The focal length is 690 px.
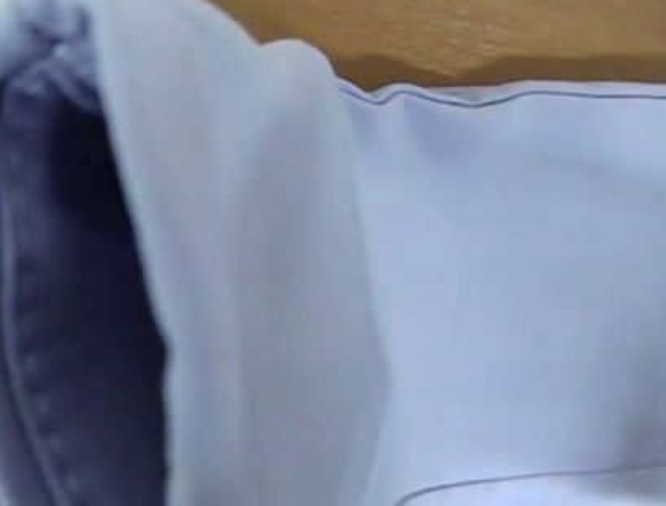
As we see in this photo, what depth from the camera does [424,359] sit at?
7.99 inches

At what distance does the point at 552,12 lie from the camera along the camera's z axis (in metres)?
0.20

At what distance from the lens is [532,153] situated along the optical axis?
0.20 meters

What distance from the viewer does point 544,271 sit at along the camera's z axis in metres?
0.20

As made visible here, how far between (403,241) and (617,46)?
0.10m

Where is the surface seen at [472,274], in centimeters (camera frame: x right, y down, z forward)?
(4.2, 0.6, 20.4)

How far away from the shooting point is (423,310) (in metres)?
0.20

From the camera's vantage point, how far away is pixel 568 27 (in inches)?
8.09

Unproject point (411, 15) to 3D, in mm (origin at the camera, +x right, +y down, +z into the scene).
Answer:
(26, -73, 203)

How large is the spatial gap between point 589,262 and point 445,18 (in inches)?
3.41

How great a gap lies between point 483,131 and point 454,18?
0.121 feet

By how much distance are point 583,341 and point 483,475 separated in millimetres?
52

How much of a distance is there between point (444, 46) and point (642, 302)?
10.1 cm

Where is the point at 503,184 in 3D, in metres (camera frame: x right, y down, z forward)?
(0.052, -0.021, 0.204)

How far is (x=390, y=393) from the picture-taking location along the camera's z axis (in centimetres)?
20.1

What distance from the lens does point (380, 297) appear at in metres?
0.20

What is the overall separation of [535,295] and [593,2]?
0.327 ft

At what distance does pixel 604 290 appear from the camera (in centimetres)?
20.6
